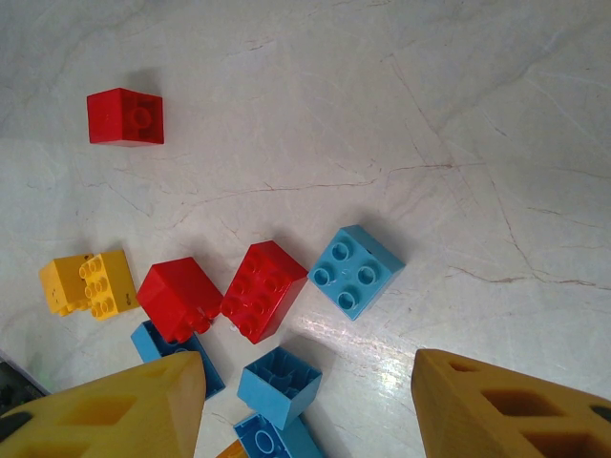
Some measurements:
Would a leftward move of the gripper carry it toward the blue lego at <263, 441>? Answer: Yes.
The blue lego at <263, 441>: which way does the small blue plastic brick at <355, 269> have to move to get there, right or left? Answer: Left.
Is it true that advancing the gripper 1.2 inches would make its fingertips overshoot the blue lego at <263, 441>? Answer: No.
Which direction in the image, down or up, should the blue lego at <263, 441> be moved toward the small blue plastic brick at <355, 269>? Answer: Up.
